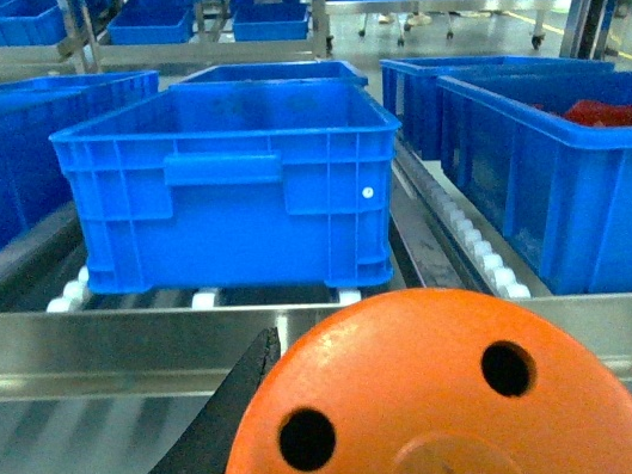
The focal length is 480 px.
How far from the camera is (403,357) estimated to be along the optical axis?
72mm

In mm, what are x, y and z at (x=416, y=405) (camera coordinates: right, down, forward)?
(14, 24, 68)

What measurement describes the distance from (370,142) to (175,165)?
176mm

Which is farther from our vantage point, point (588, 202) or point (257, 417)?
point (588, 202)

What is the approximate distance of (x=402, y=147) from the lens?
41.12 inches

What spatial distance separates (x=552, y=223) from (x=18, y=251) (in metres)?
0.581

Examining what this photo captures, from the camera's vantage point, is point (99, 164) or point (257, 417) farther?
point (99, 164)

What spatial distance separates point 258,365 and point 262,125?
781mm

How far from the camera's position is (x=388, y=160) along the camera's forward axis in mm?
442

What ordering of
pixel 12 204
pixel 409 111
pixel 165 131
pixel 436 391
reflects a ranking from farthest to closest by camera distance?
pixel 409 111, pixel 165 131, pixel 12 204, pixel 436 391

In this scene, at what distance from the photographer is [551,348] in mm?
73

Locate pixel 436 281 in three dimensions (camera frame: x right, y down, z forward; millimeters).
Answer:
(116, 43, 466)

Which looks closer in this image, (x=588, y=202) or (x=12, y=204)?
(x=588, y=202)

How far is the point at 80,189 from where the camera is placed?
0.449 metres

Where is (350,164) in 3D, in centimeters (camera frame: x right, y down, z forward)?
(3.1, -6.7, 43.9)

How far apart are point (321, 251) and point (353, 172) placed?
87 millimetres

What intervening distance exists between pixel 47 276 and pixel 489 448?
634 millimetres

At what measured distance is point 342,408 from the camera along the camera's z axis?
0.225 feet

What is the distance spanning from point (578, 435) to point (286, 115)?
2.649 feet

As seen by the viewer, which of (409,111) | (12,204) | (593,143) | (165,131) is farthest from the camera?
(409,111)

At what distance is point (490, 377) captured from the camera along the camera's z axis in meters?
0.076

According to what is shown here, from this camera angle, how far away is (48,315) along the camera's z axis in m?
0.429

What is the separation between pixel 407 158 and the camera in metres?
0.969
